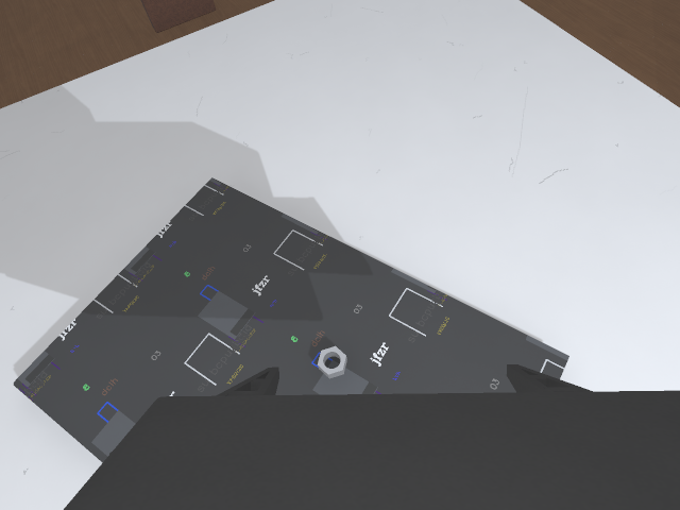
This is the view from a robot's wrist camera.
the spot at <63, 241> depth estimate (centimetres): 30.8
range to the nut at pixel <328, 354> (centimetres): 23.6
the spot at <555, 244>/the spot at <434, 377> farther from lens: spot at <555, 244>
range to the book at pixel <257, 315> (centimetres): 25.6
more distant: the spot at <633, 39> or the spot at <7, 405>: spot at <633, 39>
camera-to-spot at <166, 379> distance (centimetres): 24.1
